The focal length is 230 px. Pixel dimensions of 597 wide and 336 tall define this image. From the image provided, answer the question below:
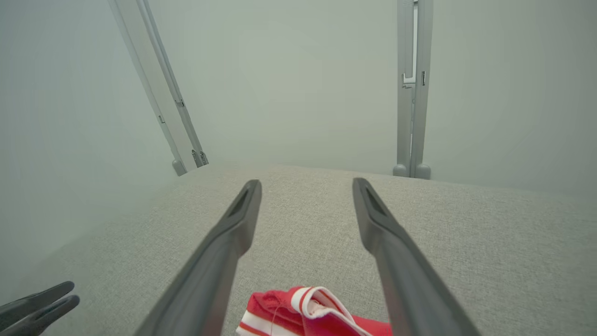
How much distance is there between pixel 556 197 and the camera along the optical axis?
314mm

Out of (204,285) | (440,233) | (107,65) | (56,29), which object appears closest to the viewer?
(204,285)

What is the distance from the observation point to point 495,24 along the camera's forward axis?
46.7 centimetres

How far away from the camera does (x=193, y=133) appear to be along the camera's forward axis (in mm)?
1118

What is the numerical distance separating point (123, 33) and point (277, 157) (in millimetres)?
740

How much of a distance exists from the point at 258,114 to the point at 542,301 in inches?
33.47

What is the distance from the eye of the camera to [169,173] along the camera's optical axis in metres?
1.068

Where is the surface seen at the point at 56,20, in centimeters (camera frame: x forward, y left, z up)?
(63.6, 73.5, 44.5)

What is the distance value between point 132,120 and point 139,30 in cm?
34.4

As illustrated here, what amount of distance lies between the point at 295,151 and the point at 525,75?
26.35 inches

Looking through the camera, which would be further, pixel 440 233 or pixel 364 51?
pixel 364 51

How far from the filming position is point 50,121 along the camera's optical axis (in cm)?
66.9

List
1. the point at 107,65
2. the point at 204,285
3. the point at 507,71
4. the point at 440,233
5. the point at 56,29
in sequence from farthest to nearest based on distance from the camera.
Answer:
the point at 107,65 → the point at 56,29 → the point at 507,71 → the point at 440,233 → the point at 204,285

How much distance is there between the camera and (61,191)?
2.324 feet

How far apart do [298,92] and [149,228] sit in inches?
22.33

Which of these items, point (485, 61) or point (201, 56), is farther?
point (201, 56)

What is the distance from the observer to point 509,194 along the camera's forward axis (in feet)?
1.106

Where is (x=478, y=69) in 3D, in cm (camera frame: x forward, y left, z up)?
(51.9, -40.9, 22.7)

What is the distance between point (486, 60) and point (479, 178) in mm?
310

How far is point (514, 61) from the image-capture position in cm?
48.0

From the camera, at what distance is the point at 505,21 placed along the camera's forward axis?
1.494 ft

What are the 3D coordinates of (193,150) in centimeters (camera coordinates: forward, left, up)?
(116.4, 53.9, 8.8)

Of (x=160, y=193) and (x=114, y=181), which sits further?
(x=114, y=181)
